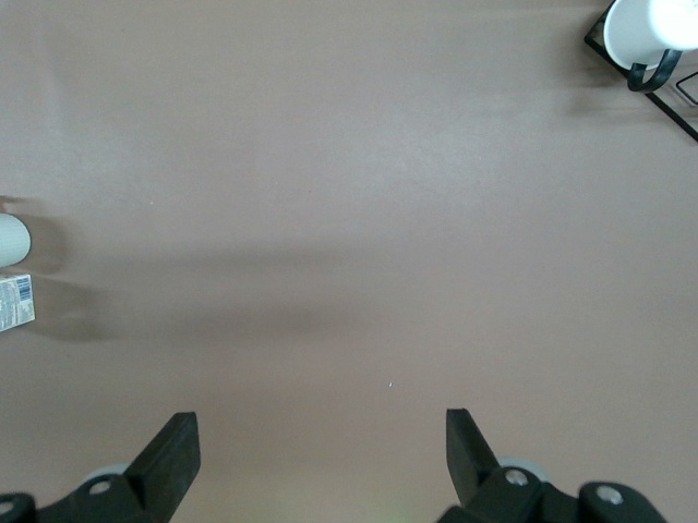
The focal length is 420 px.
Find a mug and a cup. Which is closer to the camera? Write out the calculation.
Mug: pixel (648, 33), depth ≈ 44.0 cm
Cup: pixel (15, 240), depth ≈ 58.3 cm
Depths: 44.0 < 58.3
Answer: mug
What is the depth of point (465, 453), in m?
0.122
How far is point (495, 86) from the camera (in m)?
0.567
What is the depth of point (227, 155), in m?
0.591
